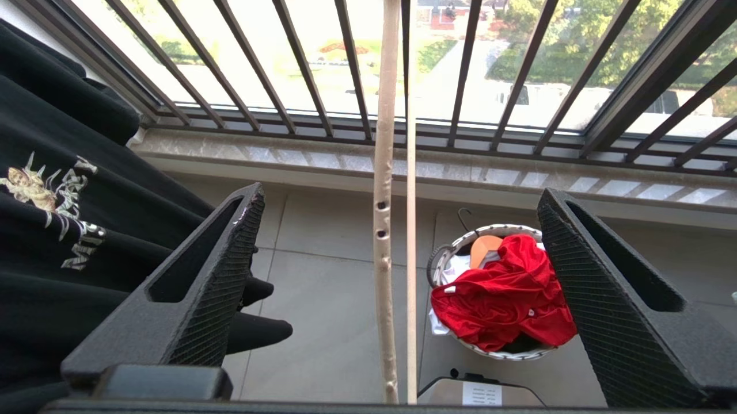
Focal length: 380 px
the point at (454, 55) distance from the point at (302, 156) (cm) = 61
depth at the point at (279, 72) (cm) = 102
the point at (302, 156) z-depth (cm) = 128
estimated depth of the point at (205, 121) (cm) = 130
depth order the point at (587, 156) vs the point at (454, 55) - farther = point at (587, 156)
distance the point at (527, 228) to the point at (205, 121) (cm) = 110
